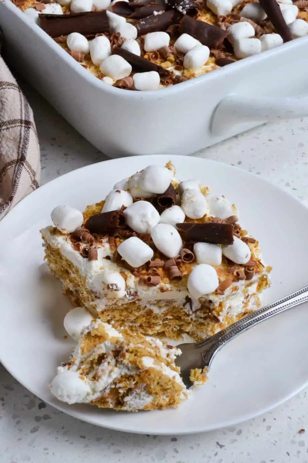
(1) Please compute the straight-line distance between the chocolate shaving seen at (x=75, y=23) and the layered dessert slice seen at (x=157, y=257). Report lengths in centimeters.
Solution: about 14cm
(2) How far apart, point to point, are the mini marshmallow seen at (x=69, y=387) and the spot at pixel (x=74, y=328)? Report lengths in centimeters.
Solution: about 4cm
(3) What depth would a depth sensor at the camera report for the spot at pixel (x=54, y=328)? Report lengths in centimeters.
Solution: about 36cm
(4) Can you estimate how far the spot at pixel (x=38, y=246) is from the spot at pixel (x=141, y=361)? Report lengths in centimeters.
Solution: about 9cm
